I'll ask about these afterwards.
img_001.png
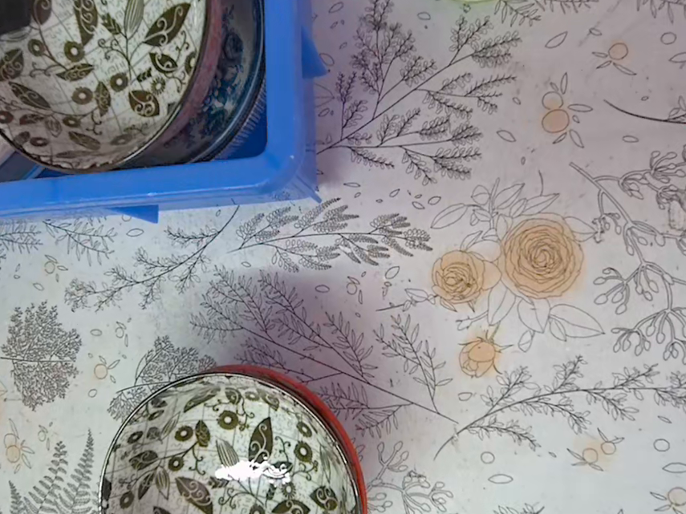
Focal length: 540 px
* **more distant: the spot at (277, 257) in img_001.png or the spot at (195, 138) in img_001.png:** spot at (277, 257) in img_001.png
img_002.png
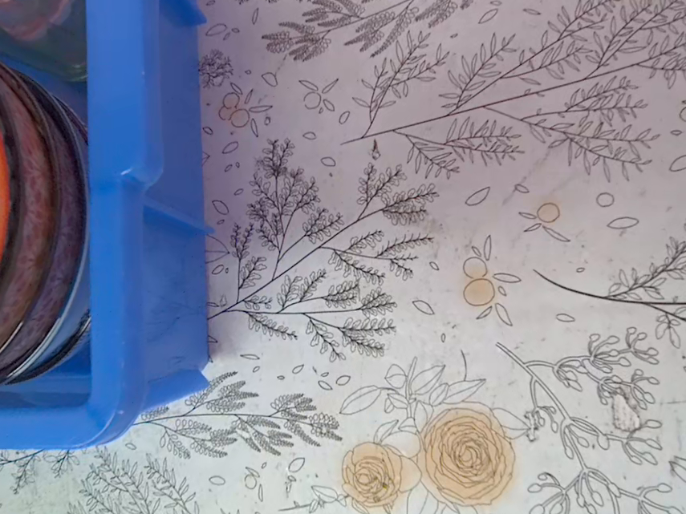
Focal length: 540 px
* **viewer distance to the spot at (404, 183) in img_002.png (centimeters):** 24.9
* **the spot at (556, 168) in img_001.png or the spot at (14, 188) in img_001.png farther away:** spot at (556, 168) in img_001.png
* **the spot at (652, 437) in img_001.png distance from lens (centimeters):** 26.6
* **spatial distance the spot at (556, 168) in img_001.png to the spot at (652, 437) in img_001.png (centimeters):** 13.1
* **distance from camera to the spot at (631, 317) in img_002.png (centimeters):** 22.8
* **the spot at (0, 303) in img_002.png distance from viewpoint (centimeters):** 15.0
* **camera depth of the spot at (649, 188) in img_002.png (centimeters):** 23.2
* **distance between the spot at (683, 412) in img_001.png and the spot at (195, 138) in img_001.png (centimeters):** 25.5
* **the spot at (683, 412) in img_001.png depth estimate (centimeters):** 26.5
